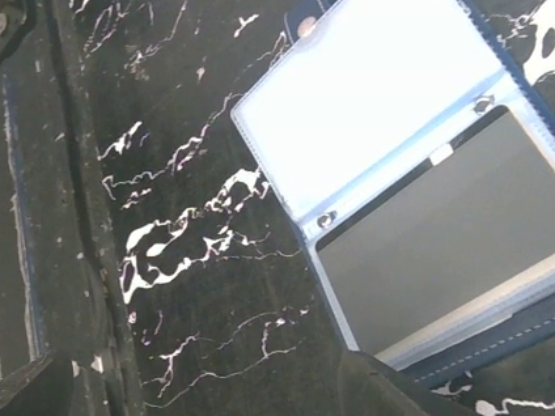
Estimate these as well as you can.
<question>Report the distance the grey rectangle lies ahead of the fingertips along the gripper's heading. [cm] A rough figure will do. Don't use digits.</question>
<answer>Six centimetres.</answer>
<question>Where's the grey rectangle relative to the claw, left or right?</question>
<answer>Right.</answer>
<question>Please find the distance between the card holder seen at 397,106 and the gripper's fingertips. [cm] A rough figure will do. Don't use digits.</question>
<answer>Thirteen centimetres.</answer>
